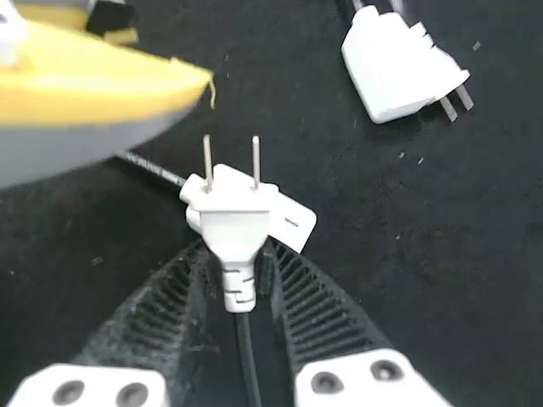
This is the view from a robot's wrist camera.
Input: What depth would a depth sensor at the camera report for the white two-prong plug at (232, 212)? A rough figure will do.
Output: 0.11 m.
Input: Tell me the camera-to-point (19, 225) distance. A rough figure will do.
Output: 0.16 m.
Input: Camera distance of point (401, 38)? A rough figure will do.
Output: 0.18 m.
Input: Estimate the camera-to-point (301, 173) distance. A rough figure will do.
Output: 0.18 m.
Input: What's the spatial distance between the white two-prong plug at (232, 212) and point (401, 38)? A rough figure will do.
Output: 0.13 m.
